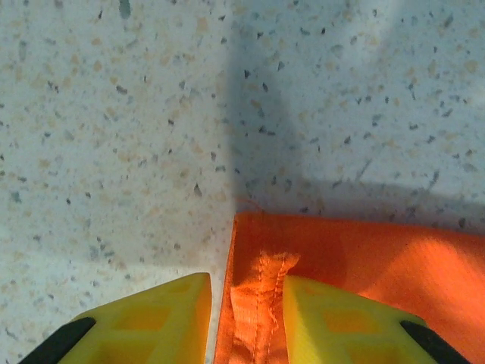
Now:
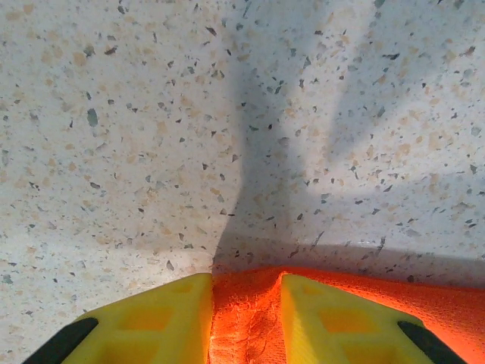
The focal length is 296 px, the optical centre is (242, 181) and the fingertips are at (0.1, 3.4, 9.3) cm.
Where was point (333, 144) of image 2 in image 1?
[391, 56]
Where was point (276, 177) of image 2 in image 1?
[325, 92]
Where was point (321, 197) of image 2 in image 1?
[373, 118]
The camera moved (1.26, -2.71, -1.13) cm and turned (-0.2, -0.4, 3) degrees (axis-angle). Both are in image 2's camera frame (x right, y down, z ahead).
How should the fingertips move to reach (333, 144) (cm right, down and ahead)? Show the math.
Match in image 1: (391, 56)
Lens distortion: small
Without the rotation = (391, 56) rotated by (0.2, 0.4, -3) degrees = (387, 47)
Disparity in y = 47 - 144 = -97 px
Pixels from centre = 47 - 181 = -134 px
Depth = (focal length · move down - pixels from centre · move ahead) / disparity = (296 · (-2.71) - (-134) · (-1.13)) / (-97) = (-802.16 - 151.42) / (-97) = -953.58 / (-97) = 9.8 cm
Right of the camera = (x - centre x) · depth / focal length = (333 - 242) · 9.8 / 296 = 3.0 cm
Down from the camera = (y - centre y) · depth / focal length = (144 - 181) · 9.8 / 296 = -1.2 cm
Offset = (right, down, depth) - fingertips = (3.0, -1.2, 9.8) - (0.1, 3.4, 9.3) = (2.9, -4.6, 0.5) cm
Between the fingers? no
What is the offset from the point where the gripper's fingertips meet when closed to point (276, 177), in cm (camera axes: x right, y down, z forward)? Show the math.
Match in image 1: (325, 92)
Lens distortion: small
Without the rotation = (325, 92) rotated by (0.2, 0.4, -3) degrees = (323, 86)
Disparity in y = 86 - 177 = -91 px
Pixels from centre = 86 - 181 = -95 px
Depth = (focal length · move down - pixels from centre · move ahead) / disparity = (296 · (-2.71) - (-95) · (-1.13)) / (-91) = (-802.16 - 107.35) / (-91) = -909.51 / (-91) = 10.0 cm
Right of the camera = (x - centre x) · depth / focal length = (276 - 242) · 10.0 / 296 = 1.1 cm
Down from the camera = (y - centre y) · depth / focal length = (177 - 181) · 10.0 / 296 = -0.1 cm
Offset = (right, down, depth) - fingertips = (1.1, -0.1, 10.0) - (0.1, 3.4, 9.3) = (1.0, -3.5, 0.7) cm
Between the fingers? no
